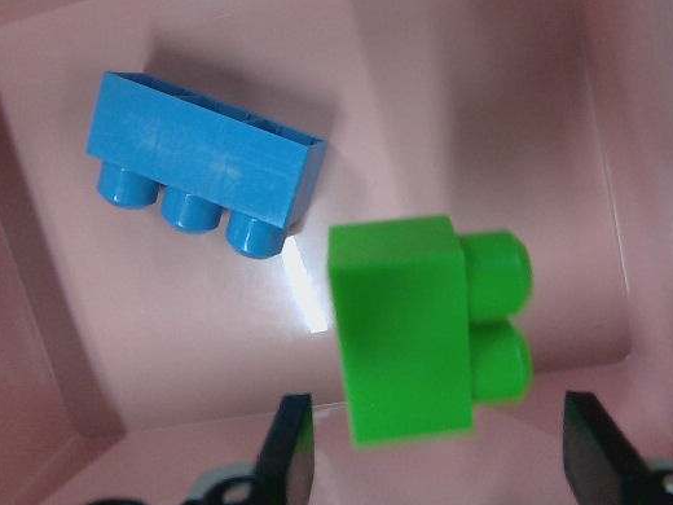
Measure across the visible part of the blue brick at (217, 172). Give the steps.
True size ≈ 9.8 cm
Opposite edges: (92, 126), (307, 205)
Apparent size = √((307 - 92)² + (205 - 126)²) = 229 px
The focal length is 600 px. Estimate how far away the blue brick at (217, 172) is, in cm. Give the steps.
Distance = focal length × true size / apparent size = 600 × 9.8 / 229 = 25.7 cm
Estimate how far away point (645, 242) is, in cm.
23.8
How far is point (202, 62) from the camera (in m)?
0.282
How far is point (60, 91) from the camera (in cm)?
29.3
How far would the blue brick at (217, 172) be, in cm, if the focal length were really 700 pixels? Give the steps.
Distance = focal length × true size / apparent size = 700 × 9.8 / 229 = 30.0 cm
